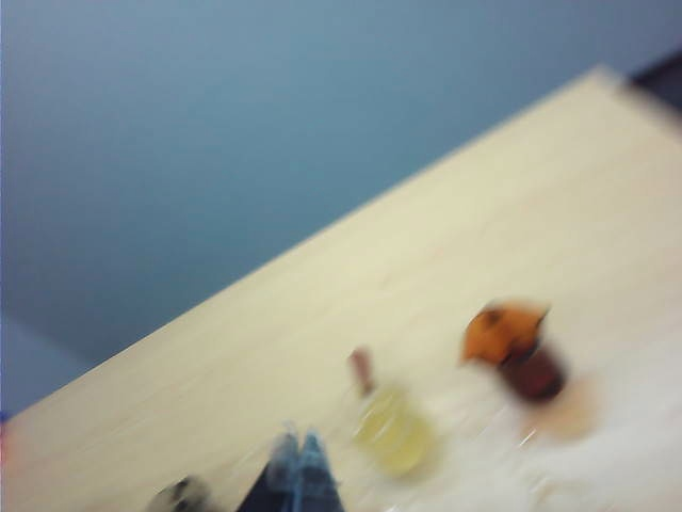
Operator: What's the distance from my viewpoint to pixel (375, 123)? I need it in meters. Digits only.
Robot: 1.59
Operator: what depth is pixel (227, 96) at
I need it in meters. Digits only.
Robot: 1.52
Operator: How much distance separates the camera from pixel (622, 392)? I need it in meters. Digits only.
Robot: 0.33
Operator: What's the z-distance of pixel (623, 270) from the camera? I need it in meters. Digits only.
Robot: 0.40
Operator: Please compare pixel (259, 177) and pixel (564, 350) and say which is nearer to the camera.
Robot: pixel (564, 350)
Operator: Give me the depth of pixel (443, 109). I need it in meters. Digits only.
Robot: 1.57
